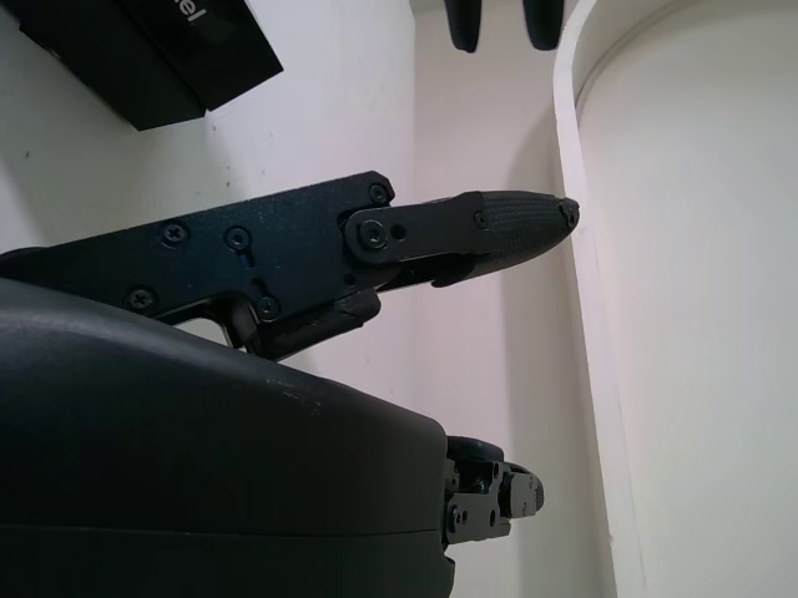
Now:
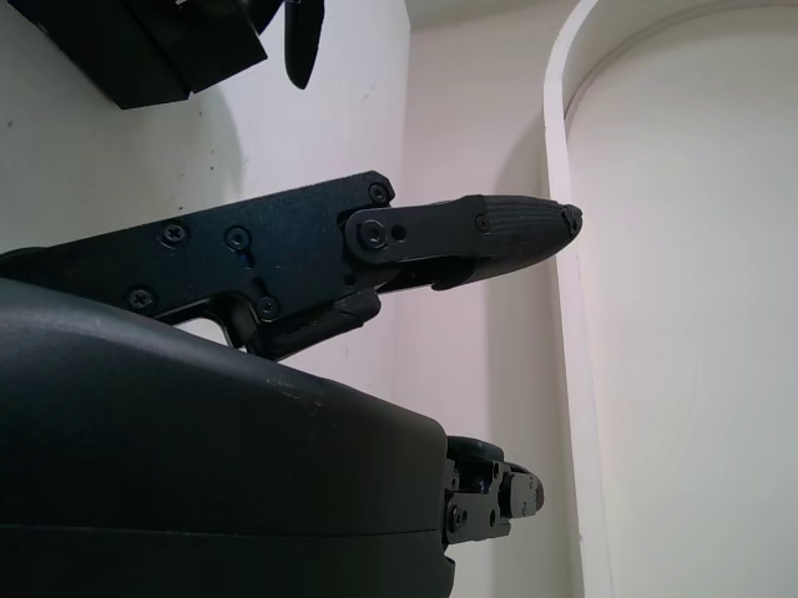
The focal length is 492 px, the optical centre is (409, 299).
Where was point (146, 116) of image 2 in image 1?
[162, 136]
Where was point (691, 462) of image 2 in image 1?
[720, 457]
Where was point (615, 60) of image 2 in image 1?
[624, 48]
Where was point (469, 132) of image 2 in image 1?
[477, 129]
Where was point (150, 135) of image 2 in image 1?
[166, 155]
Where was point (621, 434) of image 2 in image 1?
[647, 430]
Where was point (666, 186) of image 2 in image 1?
[682, 175]
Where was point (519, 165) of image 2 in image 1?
[530, 159]
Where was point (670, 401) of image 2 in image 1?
[696, 395]
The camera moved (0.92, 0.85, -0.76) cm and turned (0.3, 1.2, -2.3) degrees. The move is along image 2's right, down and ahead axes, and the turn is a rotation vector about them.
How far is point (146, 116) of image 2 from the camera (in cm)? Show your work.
In image 1: (162, 136)
Lens distortion: small
Without the rotation = (162, 136) rotated by (-0.3, -1.2, 2.3) degrees = (156, 127)
Parallax in y = 127 - 116 = 11 px
Pixels from centre = 127 - 299 = -172 px
Depth = (focal length * move down - pixels from centre * move ahead) / parallax = (492 * 0.85 - (-172) * (-0.76)) / 11 = (418.2 - 130.72) / 11 = 287.48 / 11 = 26.1 cm
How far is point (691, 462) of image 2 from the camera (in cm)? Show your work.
In image 1: (720, 457)
Lens distortion: small
Without the rotation = (720, 457) rotated by (-0.3, -1.2, 2.3) degrees = (700, 470)
Parallax in x = 700 - 691 = 9 px, too small to triangulate
Depth ~ 71.4 cm
